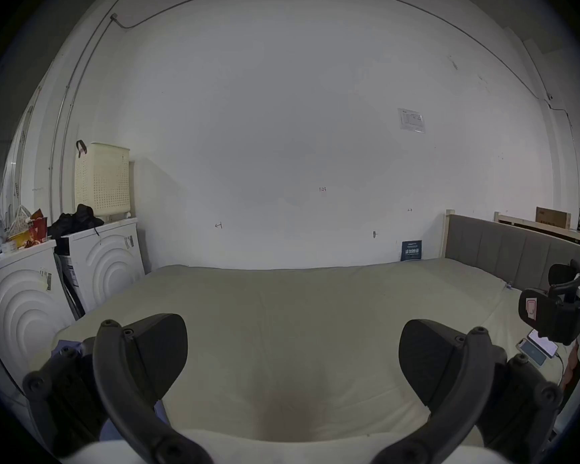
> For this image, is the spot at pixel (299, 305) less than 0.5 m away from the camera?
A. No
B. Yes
A
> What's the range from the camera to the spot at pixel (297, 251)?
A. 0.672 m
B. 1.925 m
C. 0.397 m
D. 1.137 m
D
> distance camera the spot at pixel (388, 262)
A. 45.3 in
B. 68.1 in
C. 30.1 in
A
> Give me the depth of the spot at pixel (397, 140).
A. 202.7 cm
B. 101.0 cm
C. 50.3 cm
B
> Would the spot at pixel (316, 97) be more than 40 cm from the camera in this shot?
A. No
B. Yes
B
